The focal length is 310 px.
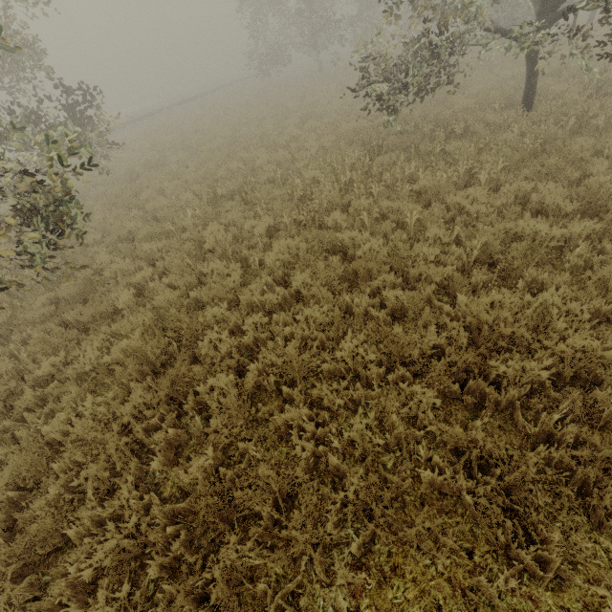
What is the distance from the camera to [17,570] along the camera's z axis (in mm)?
3164

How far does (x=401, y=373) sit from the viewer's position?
3.96 m

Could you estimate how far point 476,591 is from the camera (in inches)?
98.7

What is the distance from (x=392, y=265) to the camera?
547cm

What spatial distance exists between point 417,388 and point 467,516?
1216 millimetres

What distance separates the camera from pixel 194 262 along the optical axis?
6.66 m

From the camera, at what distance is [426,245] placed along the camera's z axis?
551 centimetres

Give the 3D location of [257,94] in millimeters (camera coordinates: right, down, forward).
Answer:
(-4347, -19068, 27547)

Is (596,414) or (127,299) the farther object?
(127,299)

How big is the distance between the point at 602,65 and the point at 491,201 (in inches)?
472

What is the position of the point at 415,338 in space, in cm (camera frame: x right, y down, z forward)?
(147, 43, 411)

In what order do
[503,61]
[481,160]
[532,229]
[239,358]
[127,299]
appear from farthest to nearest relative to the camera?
[503,61] → [481,160] → [127,299] → [532,229] → [239,358]

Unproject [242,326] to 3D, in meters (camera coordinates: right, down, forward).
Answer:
(-1.04, 0.34, 5.01)

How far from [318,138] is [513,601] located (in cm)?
1369

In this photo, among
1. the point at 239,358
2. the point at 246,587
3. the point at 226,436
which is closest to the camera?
the point at 246,587

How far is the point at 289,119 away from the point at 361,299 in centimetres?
1526

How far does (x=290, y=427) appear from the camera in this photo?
3840 mm

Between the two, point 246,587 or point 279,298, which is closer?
point 246,587

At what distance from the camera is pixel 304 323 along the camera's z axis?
15.9ft

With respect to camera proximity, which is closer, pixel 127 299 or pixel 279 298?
pixel 279 298

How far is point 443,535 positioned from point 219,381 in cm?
292

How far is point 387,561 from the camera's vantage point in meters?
2.75

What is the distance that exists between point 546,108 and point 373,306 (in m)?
8.56
